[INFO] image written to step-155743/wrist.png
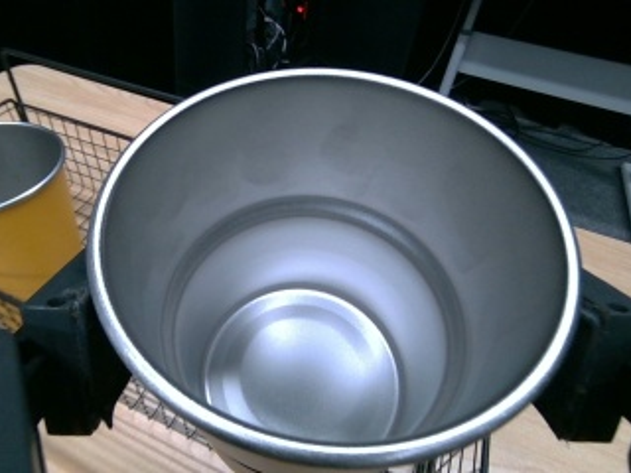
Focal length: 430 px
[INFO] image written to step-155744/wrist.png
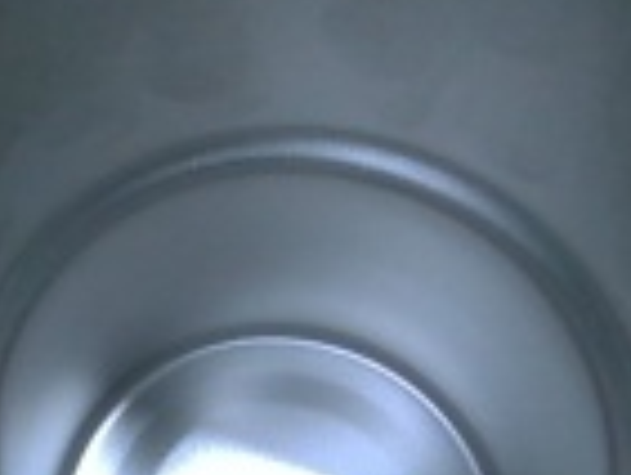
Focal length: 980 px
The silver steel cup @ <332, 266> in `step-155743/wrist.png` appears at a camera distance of 12.6 cm.
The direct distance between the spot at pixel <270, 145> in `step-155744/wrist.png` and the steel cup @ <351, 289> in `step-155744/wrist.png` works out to 2.5 cm.
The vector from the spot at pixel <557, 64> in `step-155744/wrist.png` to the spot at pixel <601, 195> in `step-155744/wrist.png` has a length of 1.4 cm.
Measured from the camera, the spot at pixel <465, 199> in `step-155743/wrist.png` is 9.3 cm away.
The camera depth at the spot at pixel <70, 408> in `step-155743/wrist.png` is 6.8 cm.
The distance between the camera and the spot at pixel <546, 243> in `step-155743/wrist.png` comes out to 7.7 cm.
